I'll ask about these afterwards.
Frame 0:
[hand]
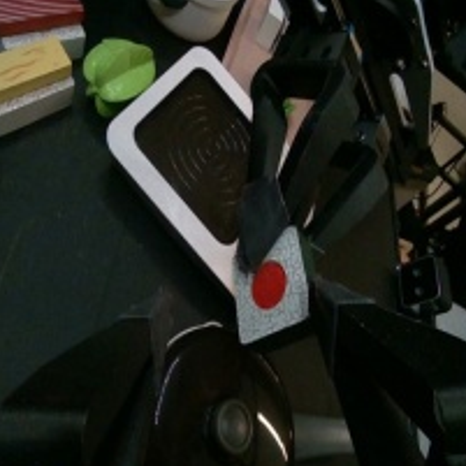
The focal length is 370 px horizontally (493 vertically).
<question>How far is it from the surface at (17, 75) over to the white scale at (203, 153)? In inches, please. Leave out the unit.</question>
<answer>5.7</answer>
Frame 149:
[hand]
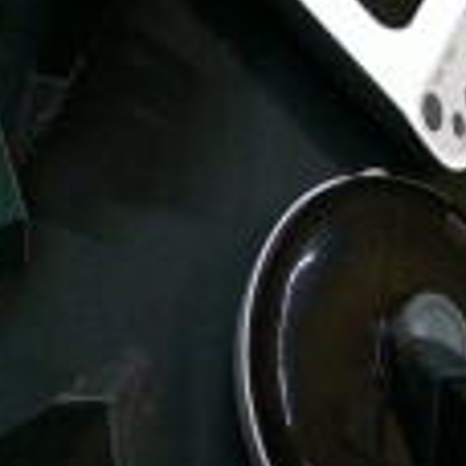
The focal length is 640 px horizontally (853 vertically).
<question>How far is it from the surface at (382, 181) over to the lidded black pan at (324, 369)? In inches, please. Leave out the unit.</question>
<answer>2.3</answer>
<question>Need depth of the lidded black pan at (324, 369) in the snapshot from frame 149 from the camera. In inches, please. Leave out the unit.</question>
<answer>8.1</answer>
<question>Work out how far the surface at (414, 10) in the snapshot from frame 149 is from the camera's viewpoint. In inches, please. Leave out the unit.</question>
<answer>10.4</answer>
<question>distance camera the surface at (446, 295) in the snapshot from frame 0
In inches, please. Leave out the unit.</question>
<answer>14.6</answer>
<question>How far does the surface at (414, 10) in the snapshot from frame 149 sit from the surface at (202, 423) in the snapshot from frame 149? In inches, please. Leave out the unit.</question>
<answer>6.0</answer>
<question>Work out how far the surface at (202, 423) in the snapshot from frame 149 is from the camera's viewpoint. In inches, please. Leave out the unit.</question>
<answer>8.9</answer>
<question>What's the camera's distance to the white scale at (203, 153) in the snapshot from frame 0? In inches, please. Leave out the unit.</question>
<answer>12.1</answer>
